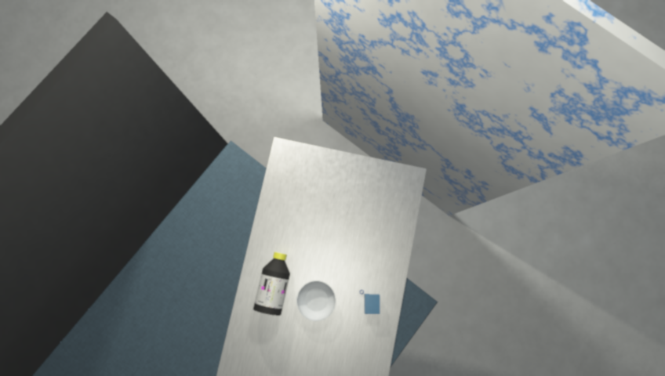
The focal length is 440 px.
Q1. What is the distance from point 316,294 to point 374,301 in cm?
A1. 13.1 cm

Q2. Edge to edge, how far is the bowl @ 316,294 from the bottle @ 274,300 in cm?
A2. 2.5 cm

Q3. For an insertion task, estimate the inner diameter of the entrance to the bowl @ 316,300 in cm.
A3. 8.4 cm

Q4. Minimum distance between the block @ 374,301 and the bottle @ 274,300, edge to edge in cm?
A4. 17.1 cm

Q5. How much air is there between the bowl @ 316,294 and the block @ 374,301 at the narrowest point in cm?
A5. 6.3 cm

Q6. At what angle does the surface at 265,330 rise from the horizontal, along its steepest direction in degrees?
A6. 0 deg

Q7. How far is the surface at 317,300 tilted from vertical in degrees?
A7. 90 deg

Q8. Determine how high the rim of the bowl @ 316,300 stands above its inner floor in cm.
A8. 2.0 cm

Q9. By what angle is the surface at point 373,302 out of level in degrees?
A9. 0 deg

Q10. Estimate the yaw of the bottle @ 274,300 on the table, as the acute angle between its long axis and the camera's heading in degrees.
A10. 12 deg

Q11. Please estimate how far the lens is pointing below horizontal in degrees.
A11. 81 deg

